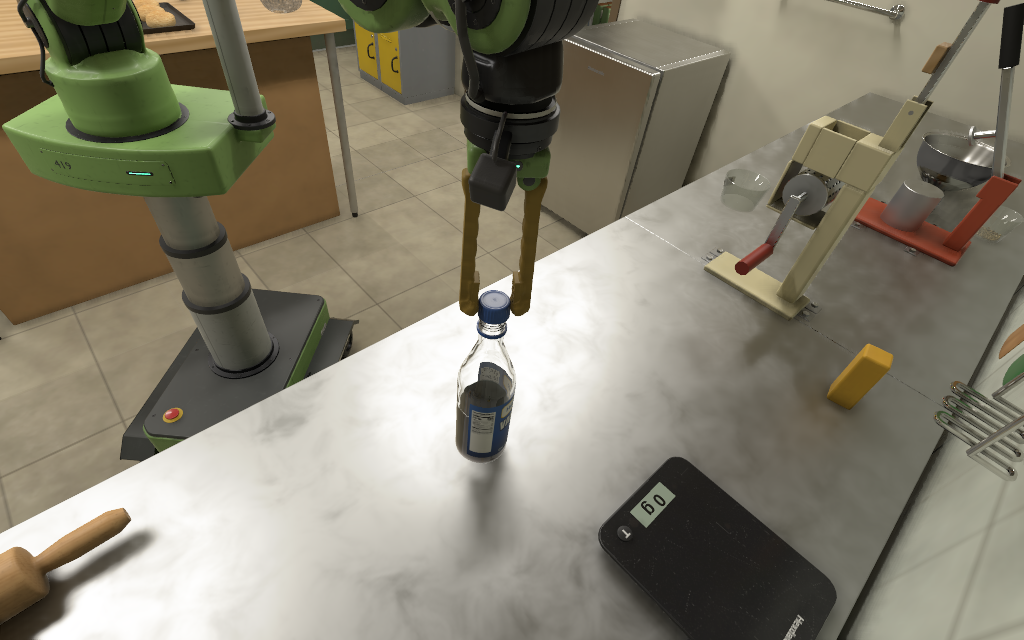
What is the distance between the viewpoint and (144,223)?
1906 millimetres

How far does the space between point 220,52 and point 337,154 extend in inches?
83.58

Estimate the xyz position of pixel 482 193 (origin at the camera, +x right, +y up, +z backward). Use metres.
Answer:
(-0.018, 0.077, -0.302)

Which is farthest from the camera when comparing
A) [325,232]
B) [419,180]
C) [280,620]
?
[419,180]

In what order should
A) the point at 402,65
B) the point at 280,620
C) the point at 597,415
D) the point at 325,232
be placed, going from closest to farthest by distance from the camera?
the point at 280,620 < the point at 597,415 < the point at 325,232 < the point at 402,65

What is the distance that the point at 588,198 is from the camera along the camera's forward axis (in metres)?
2.395

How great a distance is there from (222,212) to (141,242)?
0.310 meters

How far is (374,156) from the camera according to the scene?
294.8 centimetres

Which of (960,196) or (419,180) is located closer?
(960,196)

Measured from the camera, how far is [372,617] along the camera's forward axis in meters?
0.498

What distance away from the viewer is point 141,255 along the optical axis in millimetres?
1965

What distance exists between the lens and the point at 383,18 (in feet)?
1.077

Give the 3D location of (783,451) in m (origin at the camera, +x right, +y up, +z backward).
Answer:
(0.374, -0.181, -0.686)

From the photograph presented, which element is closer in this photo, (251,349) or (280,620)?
(280,620)

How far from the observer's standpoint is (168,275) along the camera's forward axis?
2070 millimetres

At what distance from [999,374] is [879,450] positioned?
0.778ft

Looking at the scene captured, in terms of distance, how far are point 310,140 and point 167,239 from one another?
46.34 inches

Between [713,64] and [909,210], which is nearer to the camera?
[909,210]

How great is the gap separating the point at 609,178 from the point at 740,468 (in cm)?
180.1

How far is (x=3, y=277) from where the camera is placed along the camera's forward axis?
170.5 cm

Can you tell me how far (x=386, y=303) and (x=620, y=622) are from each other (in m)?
1.727

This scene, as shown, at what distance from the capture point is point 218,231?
3.983 feet

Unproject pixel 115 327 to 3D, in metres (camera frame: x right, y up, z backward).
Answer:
(-1.470, -0.028, -1.848)
